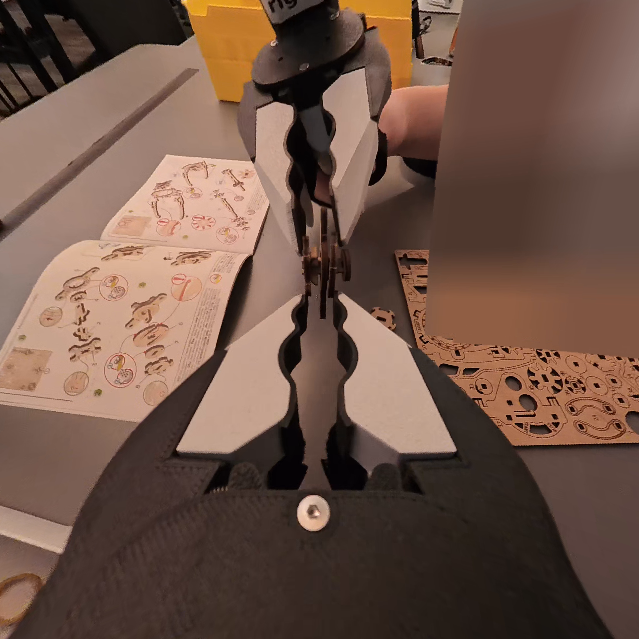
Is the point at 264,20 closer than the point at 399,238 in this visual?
No

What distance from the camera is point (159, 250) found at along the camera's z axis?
0.231 meters

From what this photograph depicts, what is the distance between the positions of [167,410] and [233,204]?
0.260 m

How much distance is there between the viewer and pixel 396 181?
31.7 cm

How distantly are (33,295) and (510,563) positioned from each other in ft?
0.948

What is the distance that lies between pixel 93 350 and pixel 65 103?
47.3cm

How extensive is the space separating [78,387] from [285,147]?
19.4 centimetres

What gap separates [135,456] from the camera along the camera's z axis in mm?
64

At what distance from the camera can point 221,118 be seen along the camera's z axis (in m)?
0.396

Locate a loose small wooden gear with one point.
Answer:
[382,316]

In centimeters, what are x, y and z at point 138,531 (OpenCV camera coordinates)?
(-3.4, 3.9, 5.2)

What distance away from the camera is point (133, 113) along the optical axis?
1.320ft

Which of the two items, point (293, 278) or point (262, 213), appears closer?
point (293, 278)

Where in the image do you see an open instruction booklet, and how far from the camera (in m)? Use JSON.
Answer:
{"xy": [117, 329], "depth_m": 0.192}

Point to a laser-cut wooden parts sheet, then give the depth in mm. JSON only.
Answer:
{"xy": [527, 401], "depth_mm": 179}

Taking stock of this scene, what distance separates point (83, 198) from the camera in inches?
11.44

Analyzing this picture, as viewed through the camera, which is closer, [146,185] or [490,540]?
[490,540]

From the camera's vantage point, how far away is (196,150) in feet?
1.138

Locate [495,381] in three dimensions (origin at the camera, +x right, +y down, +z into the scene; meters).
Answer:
(0.118, 0.041, 0.185)

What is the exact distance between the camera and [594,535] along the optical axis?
0.462 feet
